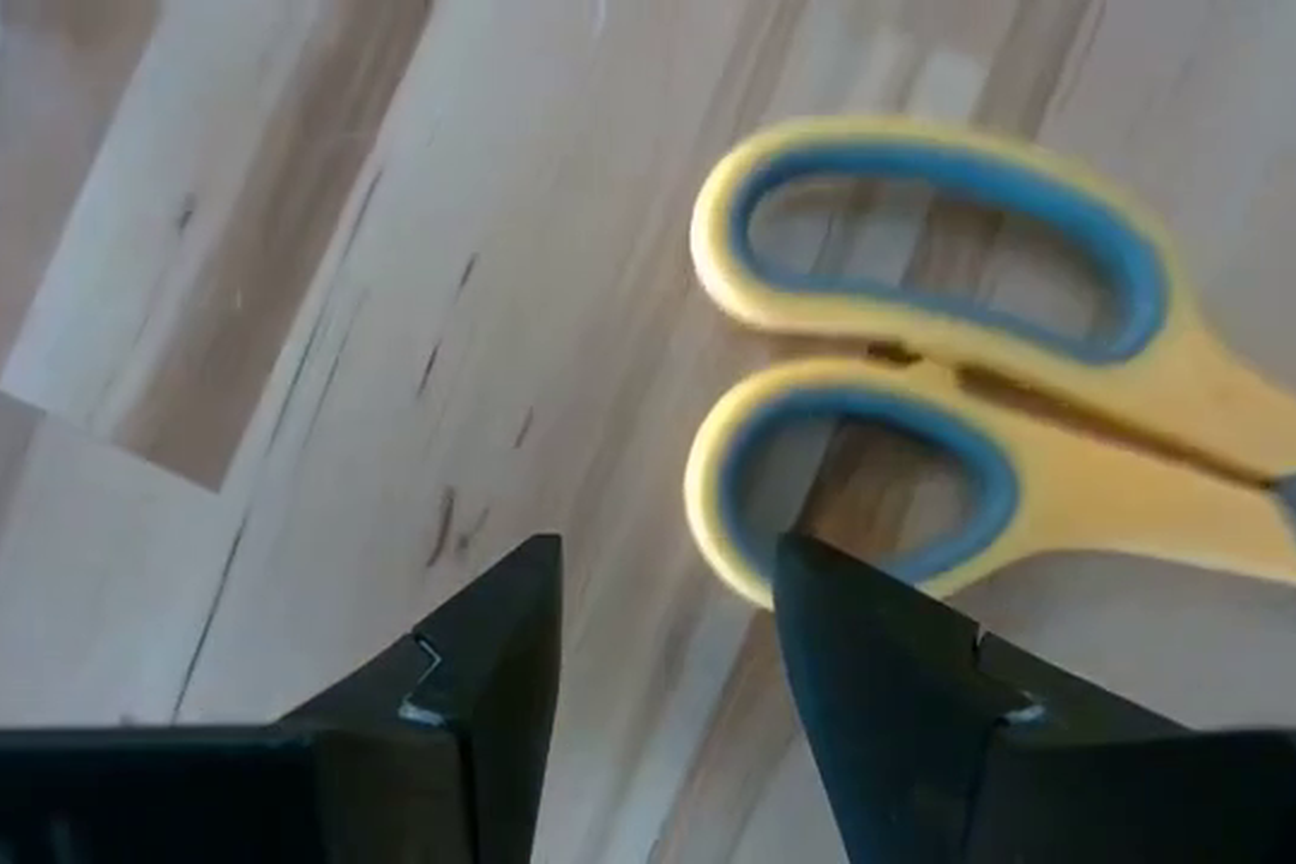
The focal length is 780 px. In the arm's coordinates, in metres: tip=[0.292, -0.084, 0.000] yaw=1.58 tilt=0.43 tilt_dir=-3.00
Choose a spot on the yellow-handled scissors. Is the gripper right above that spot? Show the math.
Yellow-handled scissors: at (1222, 483)
Spot straight below the gripper: (680, 558)
Gap right in the picture ≈ 0.079 m
Gap up in the picture ≈ 0.012 m
Picture right, in the arm's axes = (cos(yaw), sin(yaw)) = (cos(1.58), sin(1.58)) = (-0.009, 1.000)
Picture up, in the arm's axes = (-sin(yaw), cos(yaw)) = (-1.000, -0.009)
Move = gap right · picture right + gap up · picture up = 0.079 · (-0.009, 1.000) + 0.012 · (-1.000, -0.009) = (-0.013, 0.079) m
Goal = tip + move = (0.292, -0.084) + (-0.013, 0.079) = (0.279, -0.005) m
Length of the move = √((-0.013)² + 0.079²) = 0.080 m
Lined up (within 0.02 m)? 0.080 ≥ 0.02, so no
